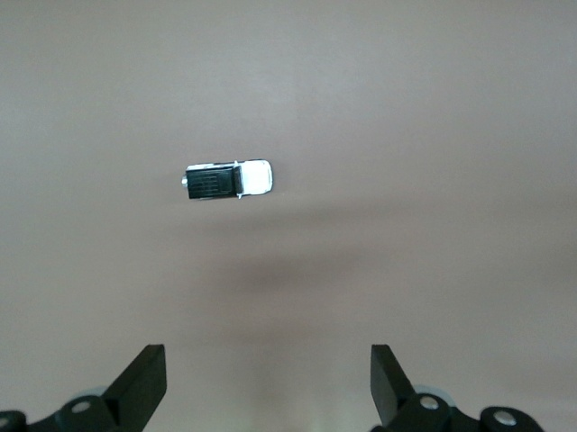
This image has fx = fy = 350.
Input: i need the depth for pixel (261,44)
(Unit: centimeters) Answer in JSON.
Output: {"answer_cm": 51.0}
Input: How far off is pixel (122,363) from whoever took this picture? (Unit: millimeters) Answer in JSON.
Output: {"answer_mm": 622}
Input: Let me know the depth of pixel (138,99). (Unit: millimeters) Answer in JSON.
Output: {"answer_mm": 524}
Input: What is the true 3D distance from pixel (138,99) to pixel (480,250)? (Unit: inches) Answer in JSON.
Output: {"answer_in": 23.6}
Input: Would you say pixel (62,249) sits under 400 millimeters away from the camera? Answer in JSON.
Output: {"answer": false}
